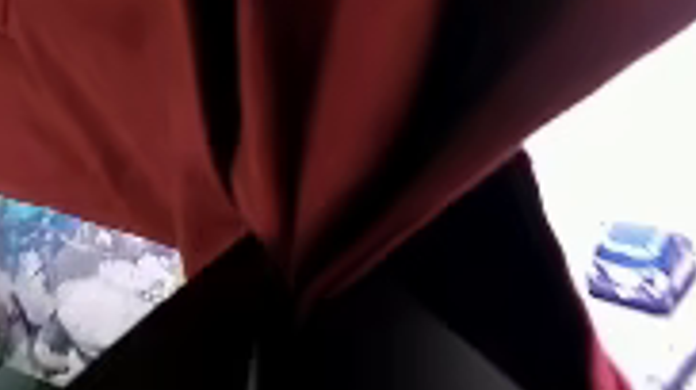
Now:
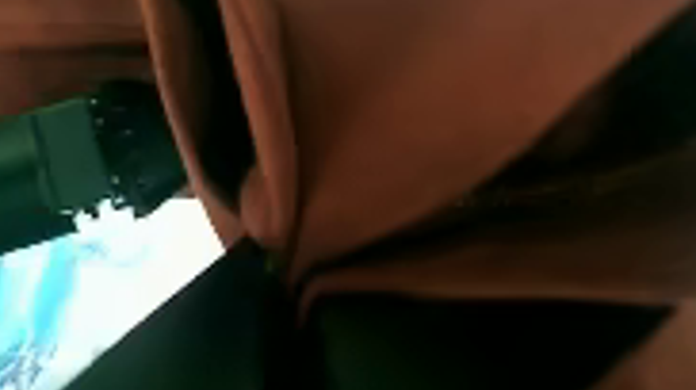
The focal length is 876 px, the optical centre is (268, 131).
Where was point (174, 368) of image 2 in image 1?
on the gripper
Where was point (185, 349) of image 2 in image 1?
on the gripper
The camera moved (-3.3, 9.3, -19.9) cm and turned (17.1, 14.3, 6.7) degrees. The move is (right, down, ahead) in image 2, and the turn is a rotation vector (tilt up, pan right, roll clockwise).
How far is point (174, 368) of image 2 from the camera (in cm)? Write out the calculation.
Same point in image 1: it moves with the camera, so can't triangulate
Estimated depth ≈ 10.7 cm
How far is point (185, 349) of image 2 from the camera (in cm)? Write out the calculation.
Same point in image 1: it moves with the camera, so can't triangulate
Estimated depth ≈ 11.2 cm
